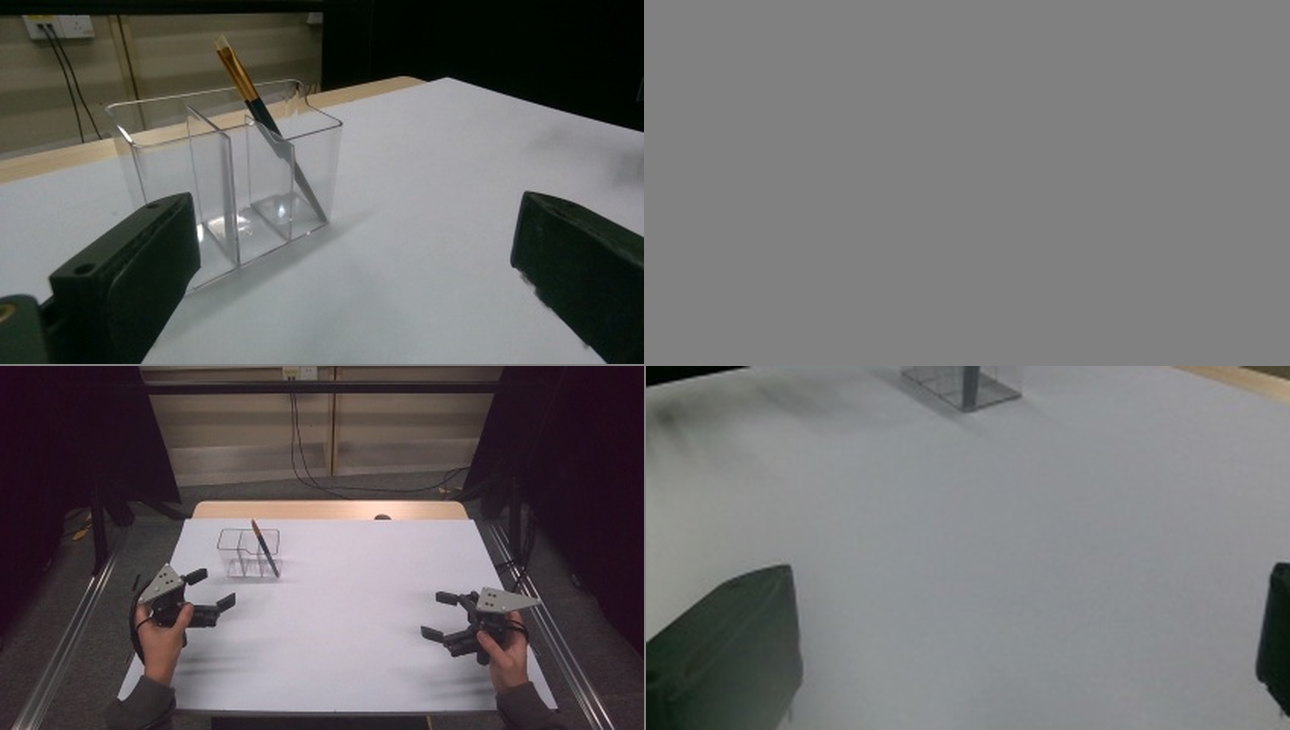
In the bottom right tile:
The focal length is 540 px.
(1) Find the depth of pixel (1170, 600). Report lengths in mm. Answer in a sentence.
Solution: Relative to the camera, pixel (1170, 600) sits at a depth of 234 mm.
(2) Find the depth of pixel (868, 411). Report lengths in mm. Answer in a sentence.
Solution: Relative to the camera, pixel (868, 411) sits at a depth of 441 mm.
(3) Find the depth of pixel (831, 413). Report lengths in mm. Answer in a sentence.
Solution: Relative to the camera, pixel (831, 413) sits at a depth of 444 mm.
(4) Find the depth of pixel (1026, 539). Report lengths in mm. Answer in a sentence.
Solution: Relative to the camera, pixel (1026, 539) sits at a depth of 281 mm.
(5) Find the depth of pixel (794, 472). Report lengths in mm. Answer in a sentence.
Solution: Relative to the camera, pixel (794, 472) sits at a depth of 362 mm.
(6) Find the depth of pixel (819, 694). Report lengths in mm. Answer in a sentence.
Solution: Relative to the camera, pixel (819, 694) sits at a depth of 209 mm.
